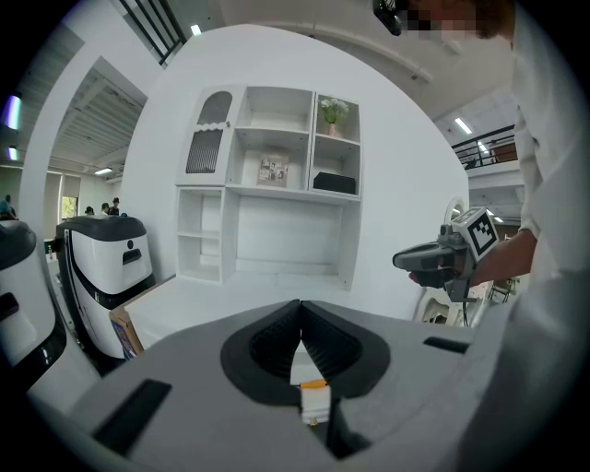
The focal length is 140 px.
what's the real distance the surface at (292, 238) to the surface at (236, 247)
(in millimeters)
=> 373 mm
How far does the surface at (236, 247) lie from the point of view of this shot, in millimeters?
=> 860 mm
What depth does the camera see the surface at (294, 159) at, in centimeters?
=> 84.7 cm
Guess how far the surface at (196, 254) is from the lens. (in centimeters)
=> 79.6 cm
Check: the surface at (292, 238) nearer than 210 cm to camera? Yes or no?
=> yes
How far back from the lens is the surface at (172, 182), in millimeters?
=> 762 mm
